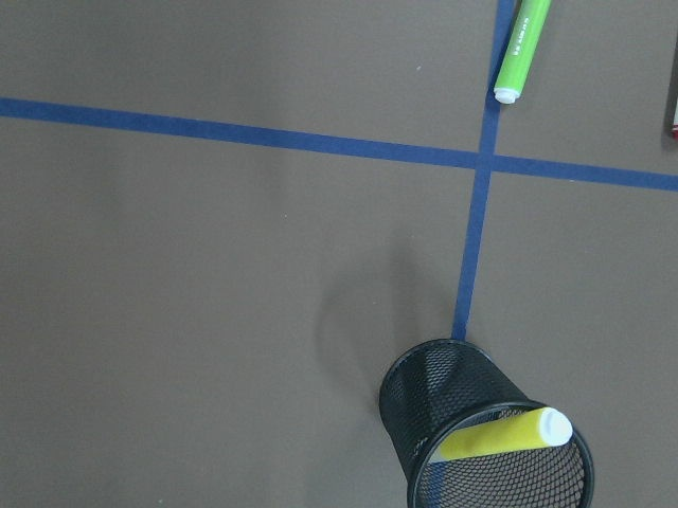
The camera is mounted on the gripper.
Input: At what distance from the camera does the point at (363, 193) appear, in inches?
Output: It's 11.7 in away.
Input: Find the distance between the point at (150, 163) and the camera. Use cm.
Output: Its depth is about 28.1 cm.
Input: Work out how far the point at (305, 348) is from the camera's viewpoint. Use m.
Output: 0.309 m or so.
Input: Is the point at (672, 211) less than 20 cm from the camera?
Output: No.
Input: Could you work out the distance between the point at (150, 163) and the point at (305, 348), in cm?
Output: I get 14.4 cm.
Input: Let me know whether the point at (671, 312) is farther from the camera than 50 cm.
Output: No.
